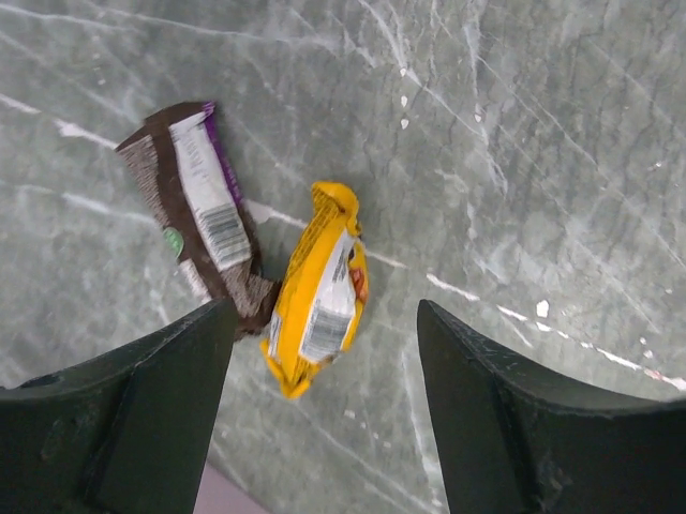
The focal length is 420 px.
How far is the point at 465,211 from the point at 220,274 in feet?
0.43

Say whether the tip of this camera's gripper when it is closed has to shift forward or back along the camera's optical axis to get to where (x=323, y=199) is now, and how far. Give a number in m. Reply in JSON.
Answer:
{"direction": "forward", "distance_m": 0.065}

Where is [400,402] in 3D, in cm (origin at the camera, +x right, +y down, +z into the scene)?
(3.5, 8.6, 25.2)

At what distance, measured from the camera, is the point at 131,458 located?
3.03 inches

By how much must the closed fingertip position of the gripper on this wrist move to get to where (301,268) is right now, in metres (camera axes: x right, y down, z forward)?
(-0.021, -0.015, 0.058)

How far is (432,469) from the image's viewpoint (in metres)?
0.26

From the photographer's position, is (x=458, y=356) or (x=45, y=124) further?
(x=45, y=124)

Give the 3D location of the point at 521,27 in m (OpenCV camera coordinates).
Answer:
(0.082, -0.106, 0.190)

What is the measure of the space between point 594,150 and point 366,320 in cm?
14.4

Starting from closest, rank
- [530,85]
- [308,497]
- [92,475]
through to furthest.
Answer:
1. [92,475]
2. [530,85]
3. [308,497]

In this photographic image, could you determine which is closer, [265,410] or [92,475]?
[92,475]

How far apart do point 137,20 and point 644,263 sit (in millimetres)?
289

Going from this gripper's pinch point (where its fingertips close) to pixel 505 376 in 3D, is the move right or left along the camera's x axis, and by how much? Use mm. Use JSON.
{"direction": "right", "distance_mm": 30}

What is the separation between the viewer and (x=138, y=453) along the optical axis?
3.15 inches

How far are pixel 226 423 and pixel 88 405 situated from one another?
0.23 m

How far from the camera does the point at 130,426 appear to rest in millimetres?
77

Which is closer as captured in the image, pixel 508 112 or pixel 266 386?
pixel 508 112

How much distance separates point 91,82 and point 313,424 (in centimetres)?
23.9

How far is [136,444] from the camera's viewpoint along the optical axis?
79 mm

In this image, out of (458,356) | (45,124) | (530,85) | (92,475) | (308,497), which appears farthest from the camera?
(308,497)

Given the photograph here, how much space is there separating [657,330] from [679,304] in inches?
0.65

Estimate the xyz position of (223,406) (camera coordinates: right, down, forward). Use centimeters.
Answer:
(-7.8, 9.6, 27.4)

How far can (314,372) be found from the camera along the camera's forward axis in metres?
0.22

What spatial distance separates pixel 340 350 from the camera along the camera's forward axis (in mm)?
215

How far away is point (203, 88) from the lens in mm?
221

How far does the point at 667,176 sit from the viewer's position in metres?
0.20

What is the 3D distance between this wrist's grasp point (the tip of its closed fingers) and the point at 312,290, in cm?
5.4
